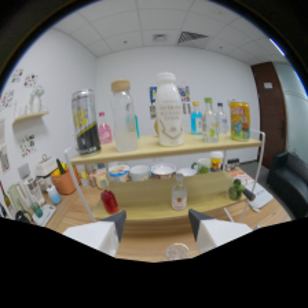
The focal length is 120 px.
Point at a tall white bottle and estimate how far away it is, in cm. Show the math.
Pixel: (168, 109)
Opposite edges: (155, 109), (182, 108)
Apparent span = √((182 - 155)² + (109 - 108)²) = 27 px
Real span ≈ 5.0 cm
Depth = focal length · real span / apparent span = 120 · 5.0 / 27 = 22.2 cm
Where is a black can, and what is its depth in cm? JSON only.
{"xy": [85, 123], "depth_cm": 20.9}
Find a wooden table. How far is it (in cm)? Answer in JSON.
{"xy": [147, 242], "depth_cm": 33.5}
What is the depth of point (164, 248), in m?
0.306
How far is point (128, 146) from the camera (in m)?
0.229
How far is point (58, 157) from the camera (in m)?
0.910
